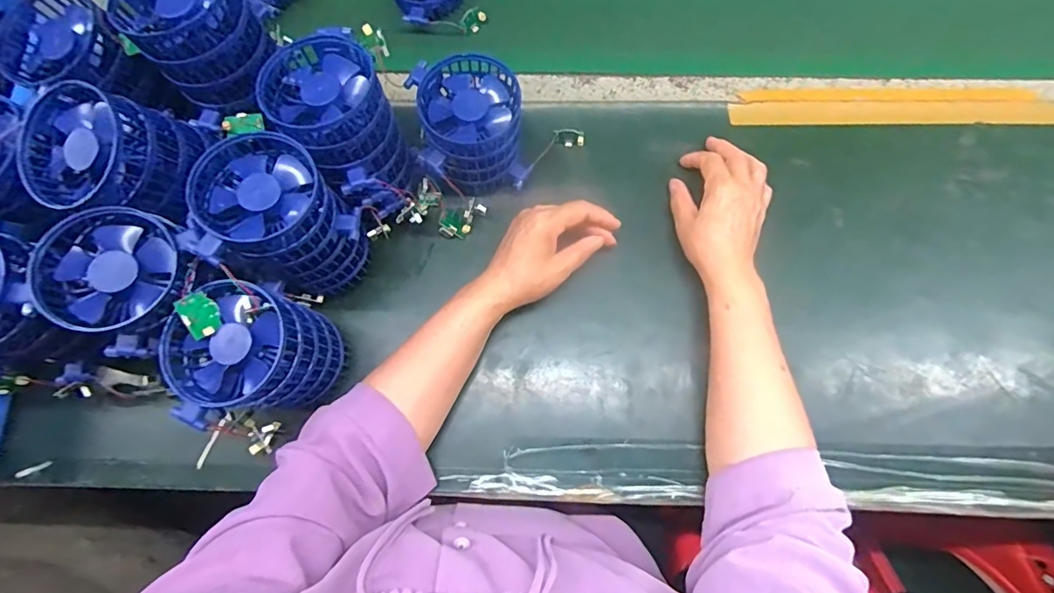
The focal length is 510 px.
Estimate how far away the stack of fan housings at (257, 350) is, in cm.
42.3
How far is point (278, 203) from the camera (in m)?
0.398
